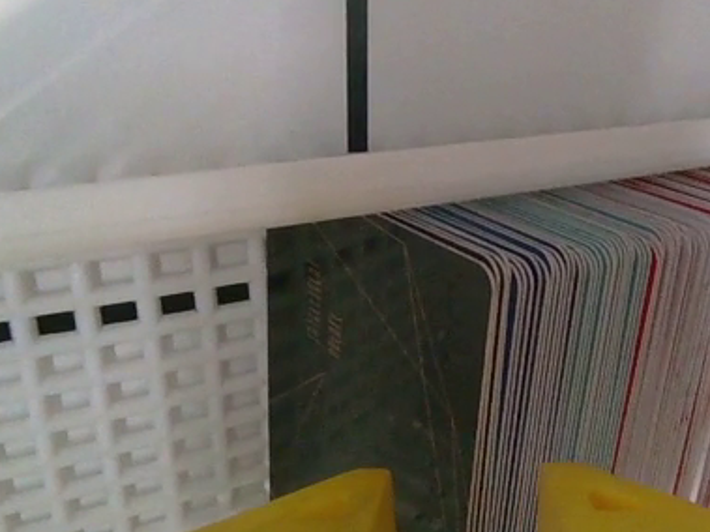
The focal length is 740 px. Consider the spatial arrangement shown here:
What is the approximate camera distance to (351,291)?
0.372 ft

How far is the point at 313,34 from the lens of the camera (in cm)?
12.7

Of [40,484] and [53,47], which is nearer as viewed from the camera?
[53,47]

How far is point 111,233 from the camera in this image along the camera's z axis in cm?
8.6

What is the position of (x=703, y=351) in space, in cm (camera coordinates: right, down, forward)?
(5.3, 1.3, 10.7)

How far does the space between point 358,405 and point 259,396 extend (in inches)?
1.38

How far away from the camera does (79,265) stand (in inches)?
4.96

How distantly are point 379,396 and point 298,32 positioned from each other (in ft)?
0.203

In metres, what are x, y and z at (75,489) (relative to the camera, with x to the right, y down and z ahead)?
(-0.049, 0.040, 0.141)

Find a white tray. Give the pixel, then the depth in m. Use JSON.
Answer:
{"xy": [53, 375], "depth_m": 0.132}

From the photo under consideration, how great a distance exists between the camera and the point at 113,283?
129mm

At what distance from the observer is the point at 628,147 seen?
107 mm

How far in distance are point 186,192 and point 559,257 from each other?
0.150ft

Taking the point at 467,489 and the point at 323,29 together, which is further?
the point at 323,29

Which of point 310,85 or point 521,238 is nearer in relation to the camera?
point 521,238

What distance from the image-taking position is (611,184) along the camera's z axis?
11.4cm

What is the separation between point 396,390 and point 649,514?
1.70 inches

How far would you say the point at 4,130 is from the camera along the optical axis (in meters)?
0.117
